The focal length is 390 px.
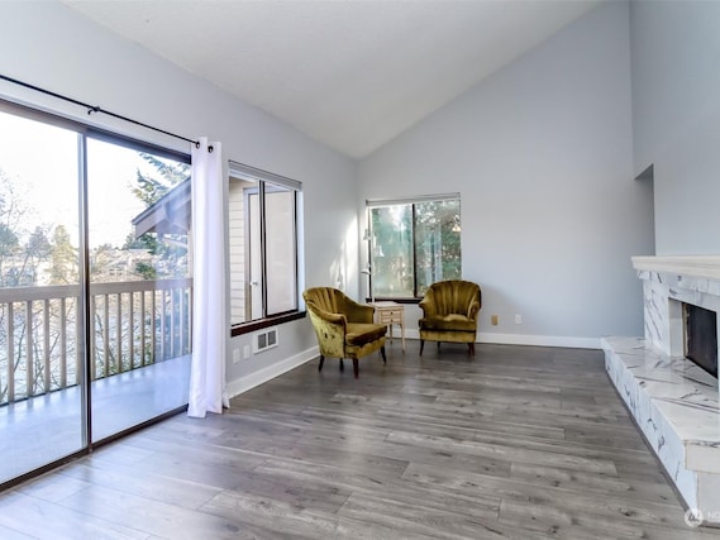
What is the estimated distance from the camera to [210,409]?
10.6ft

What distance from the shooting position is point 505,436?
260 cm

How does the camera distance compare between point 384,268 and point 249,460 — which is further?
point 384,268

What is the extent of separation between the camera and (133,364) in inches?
119

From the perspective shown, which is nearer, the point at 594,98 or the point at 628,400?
the point at 628,400

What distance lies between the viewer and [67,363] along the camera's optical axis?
256 centimetres

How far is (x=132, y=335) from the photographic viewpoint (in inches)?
118

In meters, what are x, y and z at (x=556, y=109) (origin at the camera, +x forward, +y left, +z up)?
(4.97, -2.53, 2.06)

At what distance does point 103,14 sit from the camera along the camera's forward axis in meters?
2.48

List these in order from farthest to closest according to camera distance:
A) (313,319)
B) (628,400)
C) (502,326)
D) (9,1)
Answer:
(502,326) > (313,319) > (628,400) > (9,1)

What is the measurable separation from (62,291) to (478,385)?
3331 mm

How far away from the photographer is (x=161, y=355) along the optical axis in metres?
3.24

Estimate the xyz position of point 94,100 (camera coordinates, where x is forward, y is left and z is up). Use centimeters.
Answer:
(255, 167, 107)

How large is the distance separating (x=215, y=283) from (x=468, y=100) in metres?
4.24

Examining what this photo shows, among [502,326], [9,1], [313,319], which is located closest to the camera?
[9,1]

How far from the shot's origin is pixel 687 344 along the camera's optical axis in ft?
10.2

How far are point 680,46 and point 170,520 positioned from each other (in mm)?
4536

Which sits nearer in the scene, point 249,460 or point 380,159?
point 249,460

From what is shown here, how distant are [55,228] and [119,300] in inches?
25.6

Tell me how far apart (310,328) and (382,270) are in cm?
168

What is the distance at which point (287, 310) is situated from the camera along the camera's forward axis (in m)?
4.72

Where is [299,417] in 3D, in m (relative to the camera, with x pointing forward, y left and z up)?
(3.05, 0.46, -1.14)

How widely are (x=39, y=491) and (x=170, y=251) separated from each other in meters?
1.76
